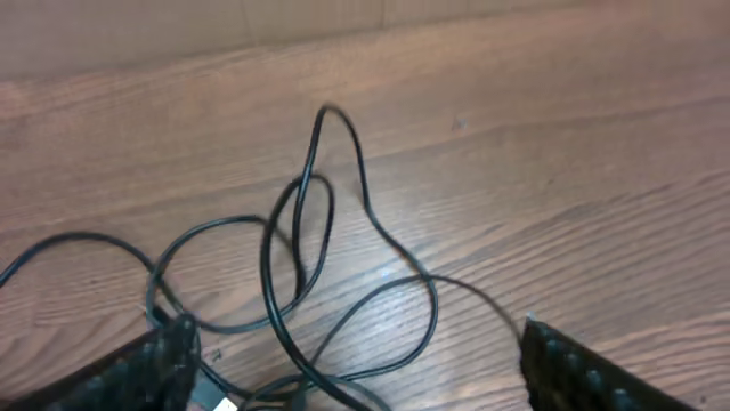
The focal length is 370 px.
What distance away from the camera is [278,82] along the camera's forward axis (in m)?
0.390

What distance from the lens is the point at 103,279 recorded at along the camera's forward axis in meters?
0.303

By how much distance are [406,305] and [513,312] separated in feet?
0.304

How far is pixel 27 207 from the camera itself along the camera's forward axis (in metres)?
0.321

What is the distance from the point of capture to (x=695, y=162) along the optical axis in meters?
0.388

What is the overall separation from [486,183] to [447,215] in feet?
0.177

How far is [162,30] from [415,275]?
344mm

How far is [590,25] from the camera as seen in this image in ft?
1.494

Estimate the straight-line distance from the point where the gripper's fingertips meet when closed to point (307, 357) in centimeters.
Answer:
21.8

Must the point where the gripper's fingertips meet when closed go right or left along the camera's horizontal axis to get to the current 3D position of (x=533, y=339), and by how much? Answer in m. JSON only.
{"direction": "right", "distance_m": 0.041}

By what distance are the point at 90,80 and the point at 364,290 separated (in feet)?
1.147

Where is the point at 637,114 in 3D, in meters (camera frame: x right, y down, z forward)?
(0.300, -0.101, 0.407)

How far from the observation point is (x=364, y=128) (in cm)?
37.6

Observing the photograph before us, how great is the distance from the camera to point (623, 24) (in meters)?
0.460

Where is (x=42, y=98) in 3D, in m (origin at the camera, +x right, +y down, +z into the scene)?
(-0.320, -0.106, 0.363)

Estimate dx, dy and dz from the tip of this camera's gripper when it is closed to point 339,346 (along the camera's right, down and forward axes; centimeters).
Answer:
(-2.1, 7.8, 20.1)

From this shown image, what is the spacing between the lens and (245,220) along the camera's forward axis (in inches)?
12.98

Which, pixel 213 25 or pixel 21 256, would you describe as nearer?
pixel 21 256

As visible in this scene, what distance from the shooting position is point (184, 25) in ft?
1.206

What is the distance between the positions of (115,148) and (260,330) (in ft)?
0.730

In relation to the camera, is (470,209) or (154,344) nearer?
(154,344)

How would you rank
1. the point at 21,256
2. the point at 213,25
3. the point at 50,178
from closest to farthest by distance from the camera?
the point at 21,256, the point at 50,178, the point at 213,25

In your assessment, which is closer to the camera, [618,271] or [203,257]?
[203,257]

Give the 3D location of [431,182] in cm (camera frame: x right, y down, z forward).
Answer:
(6.3, -2.3, 35.7)

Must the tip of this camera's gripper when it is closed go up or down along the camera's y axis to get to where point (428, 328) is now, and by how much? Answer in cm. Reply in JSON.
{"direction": "down", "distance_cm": 6.7}

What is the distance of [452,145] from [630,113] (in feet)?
0.697

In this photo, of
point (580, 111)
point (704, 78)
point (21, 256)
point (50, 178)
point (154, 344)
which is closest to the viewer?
point (154, 344)
